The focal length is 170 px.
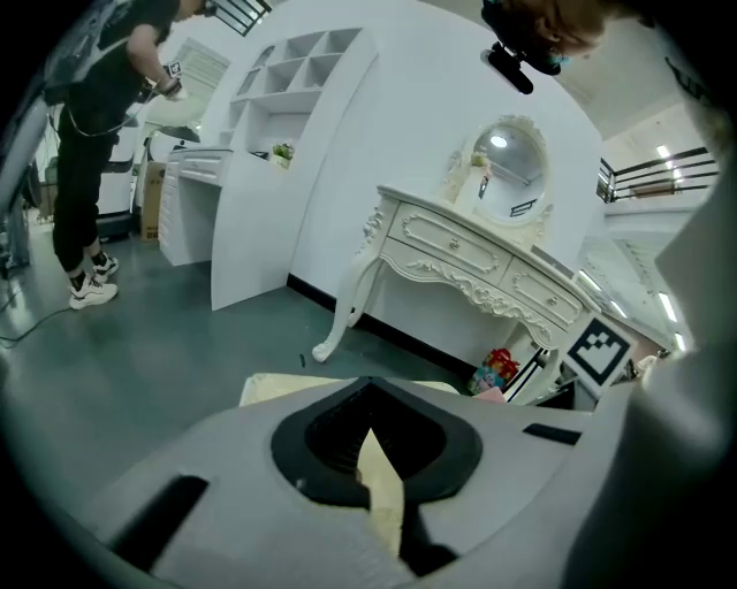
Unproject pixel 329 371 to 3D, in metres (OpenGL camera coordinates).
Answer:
(-0.171, -0.366, -0.727)

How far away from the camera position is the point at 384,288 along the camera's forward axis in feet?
3.462

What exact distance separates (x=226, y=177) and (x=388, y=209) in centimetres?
65.6

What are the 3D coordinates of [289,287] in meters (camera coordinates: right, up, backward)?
(-0.590, 0.023, -1.236)

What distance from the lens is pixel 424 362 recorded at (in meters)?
1.032

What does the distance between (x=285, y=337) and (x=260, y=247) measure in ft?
1.684

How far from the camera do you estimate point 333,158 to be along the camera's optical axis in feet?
3.028

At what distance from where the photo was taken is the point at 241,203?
0.624m

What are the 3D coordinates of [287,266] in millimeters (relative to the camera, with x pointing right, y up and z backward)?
(-572, 169, -1156)

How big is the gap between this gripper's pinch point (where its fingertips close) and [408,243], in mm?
476

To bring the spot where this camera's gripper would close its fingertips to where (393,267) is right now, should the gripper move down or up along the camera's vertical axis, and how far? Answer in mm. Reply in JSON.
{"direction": "up", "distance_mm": 128}

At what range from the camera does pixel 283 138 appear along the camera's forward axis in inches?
38.57

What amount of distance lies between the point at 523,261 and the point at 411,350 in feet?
2.733

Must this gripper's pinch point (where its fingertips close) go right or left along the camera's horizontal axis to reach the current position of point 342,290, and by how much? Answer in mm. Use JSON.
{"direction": "left", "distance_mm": 102}

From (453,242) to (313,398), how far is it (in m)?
0.525

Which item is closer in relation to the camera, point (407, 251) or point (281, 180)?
point (407, 251)

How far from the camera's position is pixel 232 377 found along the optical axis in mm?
499

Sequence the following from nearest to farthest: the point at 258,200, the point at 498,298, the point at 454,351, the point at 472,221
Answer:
1. the point at 472,221
2. the point at 498,298
3. the point at 258,200
4. the point at 454,351

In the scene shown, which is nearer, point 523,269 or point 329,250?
point 523,269

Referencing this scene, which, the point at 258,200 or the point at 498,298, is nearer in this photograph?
the point at 498,298

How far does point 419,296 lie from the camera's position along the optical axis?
100.9 centimetres

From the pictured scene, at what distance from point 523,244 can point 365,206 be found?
0.903 m

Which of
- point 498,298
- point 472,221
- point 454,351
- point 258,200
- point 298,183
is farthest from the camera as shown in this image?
point 454,351

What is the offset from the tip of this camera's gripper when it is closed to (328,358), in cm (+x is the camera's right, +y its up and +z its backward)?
(-19.7, -27.8, -68.2)

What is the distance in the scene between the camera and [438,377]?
3.075 ft

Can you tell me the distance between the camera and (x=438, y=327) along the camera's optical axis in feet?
3.346

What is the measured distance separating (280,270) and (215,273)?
0.471 metres
